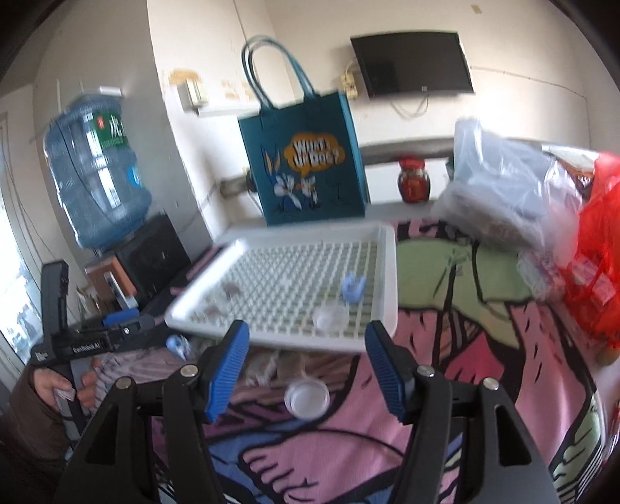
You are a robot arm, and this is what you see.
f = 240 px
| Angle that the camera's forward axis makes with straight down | 62 degrees |
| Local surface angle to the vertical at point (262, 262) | 88 degrees |
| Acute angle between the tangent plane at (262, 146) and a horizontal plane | 90 degrees |
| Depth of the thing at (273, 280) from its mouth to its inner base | 1.0 in |
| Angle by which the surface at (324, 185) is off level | 82 degrees |
